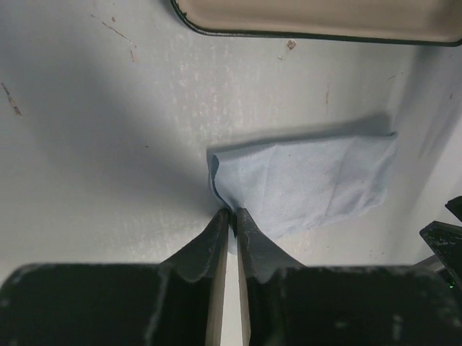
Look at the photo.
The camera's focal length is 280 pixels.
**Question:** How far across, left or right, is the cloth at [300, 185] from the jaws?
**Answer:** 1.7in to the right.

